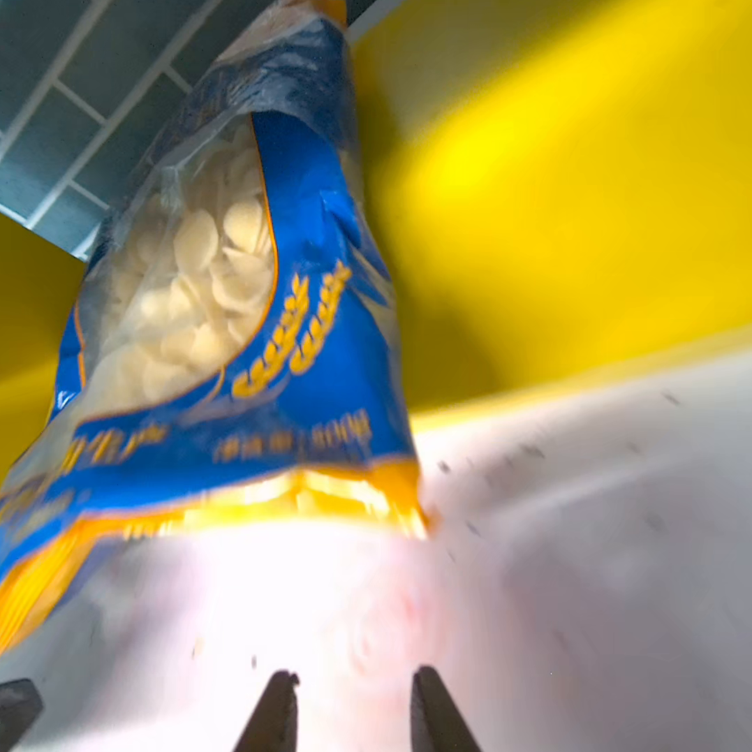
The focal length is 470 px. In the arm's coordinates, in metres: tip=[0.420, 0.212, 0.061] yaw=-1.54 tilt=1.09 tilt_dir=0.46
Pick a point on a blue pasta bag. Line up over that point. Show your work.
Blue pasta bag: pixel (230, 413)
Going straight down, the gripper lands at: (449, 686)
Error right in the image ≈ -0.023 m
Error up in the image ≈ 0.060 m
Image right, in the arm's axes = (cos(yaw), sin(yaw)) = (cos(-1.54), sin(-1.54)) = (0.031, -1.000)
Image up, in the arm's axes = (-sin(yaw), cos(yaw)) = (1.000, 0.031)
Move = error right × image right + error up × image up = -0.023 × (0.031, -1.000) + 0.060 × (1.000, 0.031) = (0.059, 0.025) m
Goal = tip + move = (0.420, 0.212) + (0.059, 0.025) = (0.479, 0.237) m
Distance to move = √(0.059² + 0.025²) = 0.064 m
Already lined up (within 0.02 m)? 0.064 ≥ 0.02, so no
